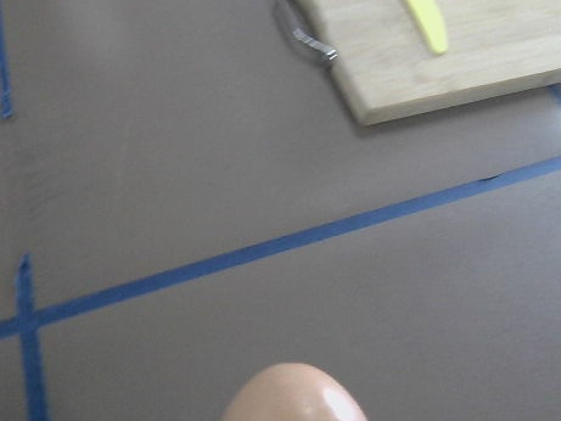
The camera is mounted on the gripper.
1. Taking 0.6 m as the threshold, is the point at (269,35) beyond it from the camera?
no
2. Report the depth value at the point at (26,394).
27.1 cm
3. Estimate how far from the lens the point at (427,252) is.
32.2 cm
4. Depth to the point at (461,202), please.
33.9 cm
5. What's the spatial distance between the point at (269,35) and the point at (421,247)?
18.1 cm
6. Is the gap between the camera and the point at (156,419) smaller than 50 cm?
yes
